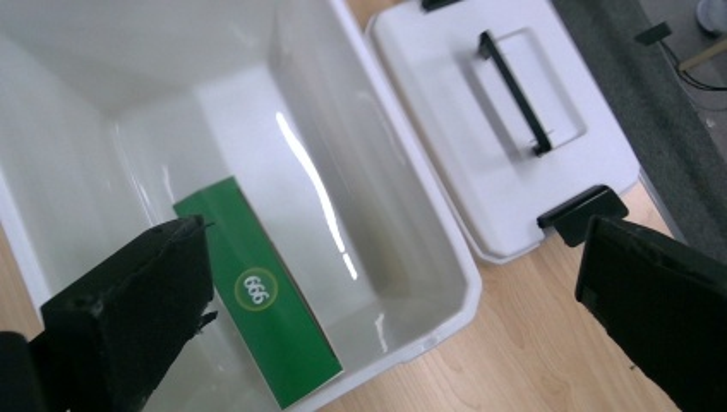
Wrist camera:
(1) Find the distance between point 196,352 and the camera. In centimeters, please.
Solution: Approx. 26.8 cm
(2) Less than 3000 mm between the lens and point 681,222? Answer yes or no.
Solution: Yes
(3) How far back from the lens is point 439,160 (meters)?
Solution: Approx. 0.298 m
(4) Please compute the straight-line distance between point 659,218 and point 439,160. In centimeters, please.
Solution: Approx. 23.2 cm
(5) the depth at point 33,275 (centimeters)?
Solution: Approx. 14.9 cm
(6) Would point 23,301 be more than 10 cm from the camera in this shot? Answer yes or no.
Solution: Yes
